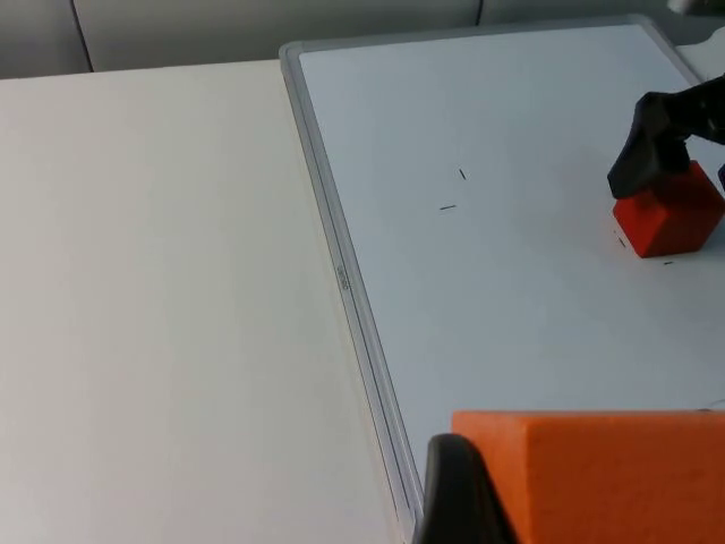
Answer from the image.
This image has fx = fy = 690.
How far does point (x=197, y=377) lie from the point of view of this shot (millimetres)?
approximately 450 mm
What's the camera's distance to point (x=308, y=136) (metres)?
approximately 0.591 m
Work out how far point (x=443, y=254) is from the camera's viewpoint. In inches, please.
approximately 20.4 in
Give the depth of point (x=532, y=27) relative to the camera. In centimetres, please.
approximately 70.9 cm
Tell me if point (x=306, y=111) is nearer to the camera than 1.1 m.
yes
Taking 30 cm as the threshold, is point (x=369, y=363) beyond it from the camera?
yes
